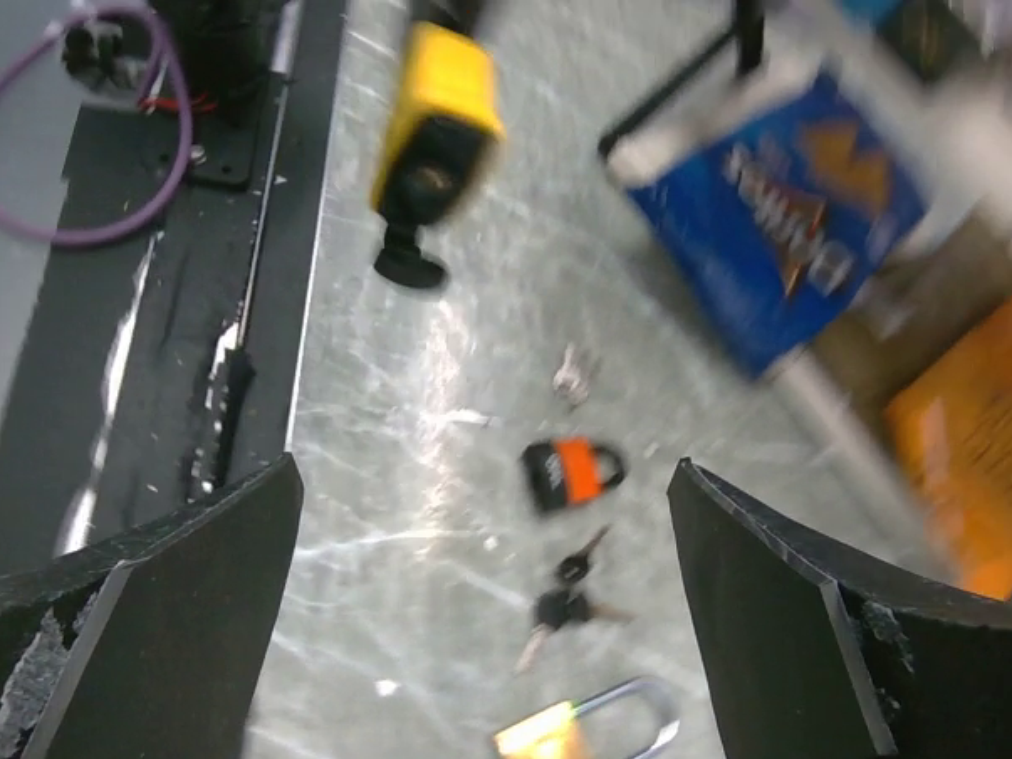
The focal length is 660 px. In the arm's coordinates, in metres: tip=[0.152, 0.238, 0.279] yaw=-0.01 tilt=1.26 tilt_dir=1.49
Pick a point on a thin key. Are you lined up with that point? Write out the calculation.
Thin key: pixel (573, 566)
Going straight down, the gripper lands at: (401, 595)
Gap right in the picture ≈ 0.111 m
Gap up in the picture ≈ 0.021 m
Picture right, in the arm's axes = (cos(yaw), sin(yaw)) = (cos(-0.01), sin(-0.01)) = (1.000, -0.010)
Picture up, in the arm's axes = (-sin(yaw), cos(yaw)) = (0.010, 1.000)
Move = gap right × picture right + gap up × picture up = 0.111 × (1.000, -0.010) + 0.021 × (0.010, 1.000) = (0.111, 0.020) m
Goal = tip + move = (0.152, 0.238) + (0.111, 0.020) = (0.263, 0.258) m
Distance to move = √(0.111² + 0.020²) = 0.113 m
Lined up (within 0.02 m)? 0.113 ≥ 0.02, so no
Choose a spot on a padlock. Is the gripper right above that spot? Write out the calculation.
Padlock: pixel (544, 754)
Going straight down, the gripper lands at: (401, 595)
Gap right in the picture ≈ 0.088 m
Gap up in the picture ≈ -0.088 m
Picture right, in the arm's axes = (cos(yaw), sin(yaw)) = (cos(-0.01), sin(-0.01)) = (1.000, -0.010)
Picture up, in the arm's axes = (-sin(yaw), cos(yaw)) = (0.010, 1.000)
Move = gap right × picture right + gap up × picture up = 0.088 × (1.000, -0.010) + (-0.088) × (0.010, 1.000) = (0.087, -0.089) m
Goal = tip + move = (0.152, 0.238) + (0.087, -0.089) = (0.239, 0.149) m
Distance to move = √(0.087² + (-0.089)²) = 0.124 m
Lined up (within 0.02 m)? 0.124 ≥ 0.02, so no
